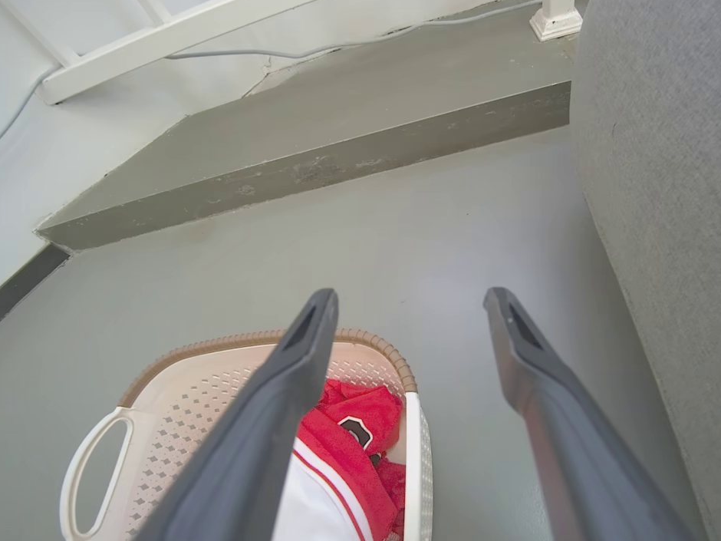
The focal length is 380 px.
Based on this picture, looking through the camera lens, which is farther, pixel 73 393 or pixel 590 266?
pixel 73 393

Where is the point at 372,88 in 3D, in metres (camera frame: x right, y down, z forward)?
(0.021, -0.308, 0.631)

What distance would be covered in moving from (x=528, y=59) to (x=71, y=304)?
2.884 ft

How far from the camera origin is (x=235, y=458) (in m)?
0.063

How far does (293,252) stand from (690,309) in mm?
491

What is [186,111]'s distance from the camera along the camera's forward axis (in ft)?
2.713

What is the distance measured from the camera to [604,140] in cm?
25.5

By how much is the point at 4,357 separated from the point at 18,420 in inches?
6.75

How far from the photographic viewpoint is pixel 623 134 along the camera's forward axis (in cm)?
22.2

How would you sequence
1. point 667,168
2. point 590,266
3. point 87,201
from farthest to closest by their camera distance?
point 87,201, point 590,266, point 667,168

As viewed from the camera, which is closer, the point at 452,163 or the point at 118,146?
the point at 452,163

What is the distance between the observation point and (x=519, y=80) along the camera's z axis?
50.6 centimetres

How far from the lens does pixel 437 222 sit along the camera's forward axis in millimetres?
511

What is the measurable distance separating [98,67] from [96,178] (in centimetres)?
23.6

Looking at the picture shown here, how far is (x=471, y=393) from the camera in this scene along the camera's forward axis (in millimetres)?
369

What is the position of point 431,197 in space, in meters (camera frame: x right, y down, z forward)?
(0.105, -0.106, 0.539)

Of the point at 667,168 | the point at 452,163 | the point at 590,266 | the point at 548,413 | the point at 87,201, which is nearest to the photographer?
the point at 548,413

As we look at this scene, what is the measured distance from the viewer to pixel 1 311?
778 mm

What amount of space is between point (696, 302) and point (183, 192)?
0.705 metres

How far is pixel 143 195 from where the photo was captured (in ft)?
2.269

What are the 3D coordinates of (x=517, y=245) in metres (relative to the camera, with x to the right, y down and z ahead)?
(0.194, -0.031, 0.444)

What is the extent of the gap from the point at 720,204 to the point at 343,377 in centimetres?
30.1
